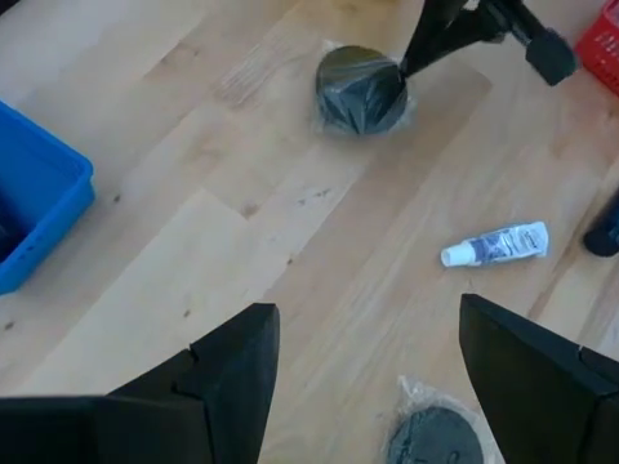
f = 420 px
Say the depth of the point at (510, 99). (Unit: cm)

Approx. 39.0 cm

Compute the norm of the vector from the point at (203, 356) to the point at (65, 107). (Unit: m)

Approx. 0.334 m

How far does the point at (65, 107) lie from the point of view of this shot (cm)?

Approx. 33.2 cm

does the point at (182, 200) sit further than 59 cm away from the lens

Nope

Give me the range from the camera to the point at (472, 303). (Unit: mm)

Approx. 97 mm

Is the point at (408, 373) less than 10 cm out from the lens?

Nope

